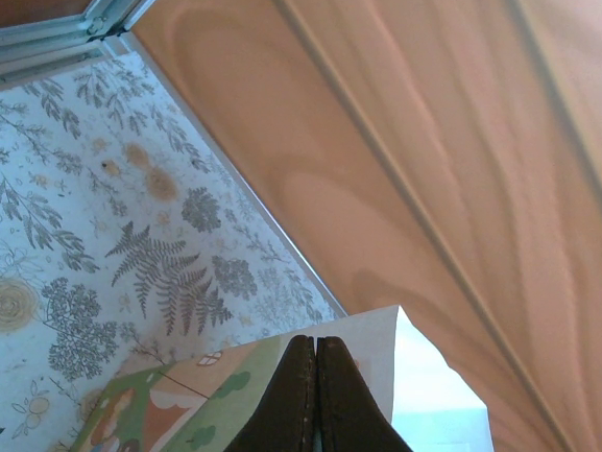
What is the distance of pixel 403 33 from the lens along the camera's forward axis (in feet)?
1.452

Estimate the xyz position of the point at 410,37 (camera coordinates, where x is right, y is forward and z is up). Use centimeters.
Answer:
(12.2, 44.2, 20.9)

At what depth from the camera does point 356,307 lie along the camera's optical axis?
27.02 inches

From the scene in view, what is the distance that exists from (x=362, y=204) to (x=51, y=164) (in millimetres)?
377

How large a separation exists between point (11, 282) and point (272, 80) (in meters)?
0.359

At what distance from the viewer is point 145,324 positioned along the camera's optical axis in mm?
385

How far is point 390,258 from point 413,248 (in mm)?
39

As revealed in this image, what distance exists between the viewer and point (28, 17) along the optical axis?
0.431m

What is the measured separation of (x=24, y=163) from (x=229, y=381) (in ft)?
0.886

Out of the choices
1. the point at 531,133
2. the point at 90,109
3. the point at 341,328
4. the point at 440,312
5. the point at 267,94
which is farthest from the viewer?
the point at 440,312

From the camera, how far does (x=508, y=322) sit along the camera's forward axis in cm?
61.1

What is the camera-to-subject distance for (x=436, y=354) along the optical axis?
21.4 centimetres

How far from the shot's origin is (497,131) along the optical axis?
0.468 meters

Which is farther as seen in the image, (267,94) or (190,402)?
(267,94)

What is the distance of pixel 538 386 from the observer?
0.660 meters

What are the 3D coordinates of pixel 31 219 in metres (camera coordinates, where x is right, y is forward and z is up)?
(-0.224, 0.339, 0.005)

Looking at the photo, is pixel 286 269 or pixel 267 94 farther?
pixel 286 269

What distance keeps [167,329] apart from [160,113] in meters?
0.260

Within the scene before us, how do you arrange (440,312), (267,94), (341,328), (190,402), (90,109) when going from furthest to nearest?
(440,312) → (267,94) → (90,109) → (190,402) → (341,328)

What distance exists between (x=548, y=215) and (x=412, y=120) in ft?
0.688

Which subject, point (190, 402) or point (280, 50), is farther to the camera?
point (280, 50)

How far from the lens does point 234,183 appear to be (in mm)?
559

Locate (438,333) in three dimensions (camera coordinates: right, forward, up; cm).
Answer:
(22.5, 66.4, -17.5)
